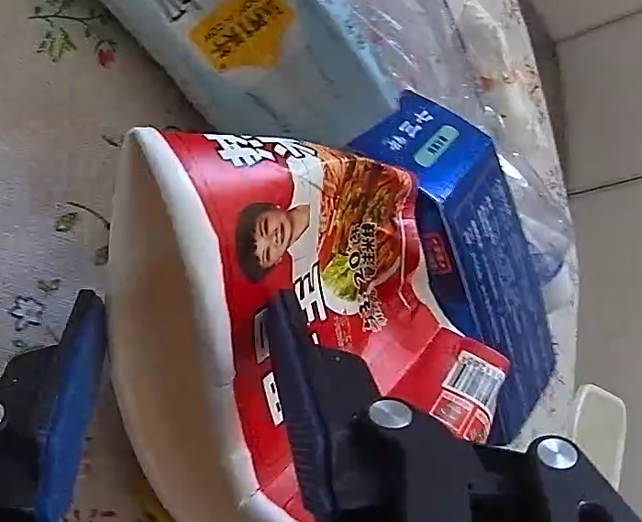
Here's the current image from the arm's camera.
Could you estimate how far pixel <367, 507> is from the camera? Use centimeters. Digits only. 7
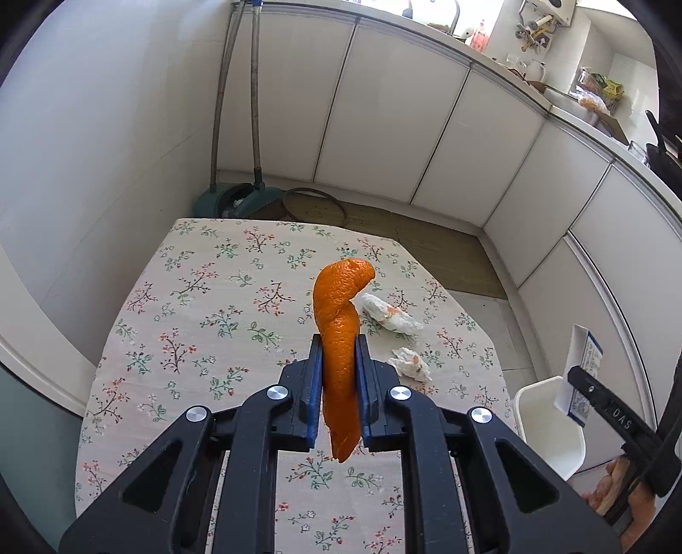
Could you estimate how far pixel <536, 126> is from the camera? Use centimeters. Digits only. 69
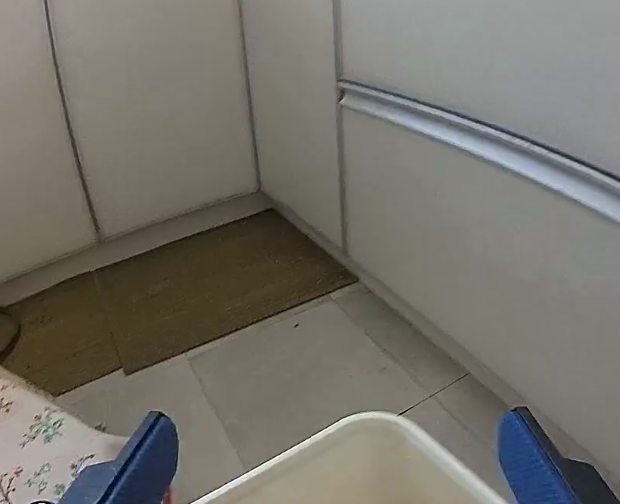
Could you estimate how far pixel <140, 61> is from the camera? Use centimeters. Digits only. 87
